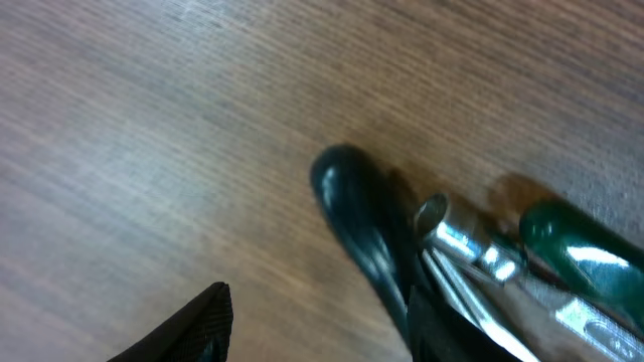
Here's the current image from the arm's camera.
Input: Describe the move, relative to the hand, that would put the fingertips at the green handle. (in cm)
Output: 7.7 to the right, then 1.4 up, then 0.2 forward
